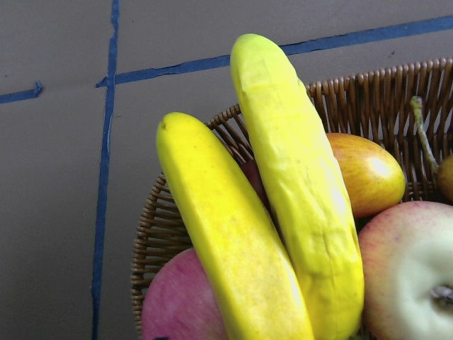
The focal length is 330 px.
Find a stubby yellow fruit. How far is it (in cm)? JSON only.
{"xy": [373, 176], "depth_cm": 17.5}
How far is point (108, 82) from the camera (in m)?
0.316
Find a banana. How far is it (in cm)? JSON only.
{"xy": [298, 164], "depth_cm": 15.0}
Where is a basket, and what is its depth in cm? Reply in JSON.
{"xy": [367, 105], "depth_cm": 20.5}
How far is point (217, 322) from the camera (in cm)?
15.5
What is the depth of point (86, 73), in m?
0.327
